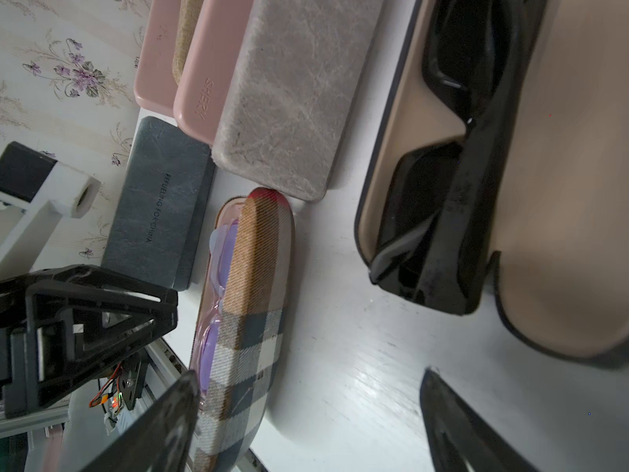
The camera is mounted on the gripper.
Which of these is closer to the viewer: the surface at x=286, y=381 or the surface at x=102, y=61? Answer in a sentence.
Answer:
It's the surface at x=286, y=381.
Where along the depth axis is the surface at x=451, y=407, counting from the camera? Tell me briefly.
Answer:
Roughly 7.8 centimeters from the viewpoint.
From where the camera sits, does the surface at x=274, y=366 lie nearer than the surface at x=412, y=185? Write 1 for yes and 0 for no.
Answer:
0
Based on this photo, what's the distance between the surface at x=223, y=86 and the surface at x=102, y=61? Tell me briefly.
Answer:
About 63.6 centimeters.
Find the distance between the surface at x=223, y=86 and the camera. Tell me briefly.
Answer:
19.2 centimeters or so.
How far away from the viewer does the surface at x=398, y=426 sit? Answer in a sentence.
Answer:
It's 13.5 centimeters away.
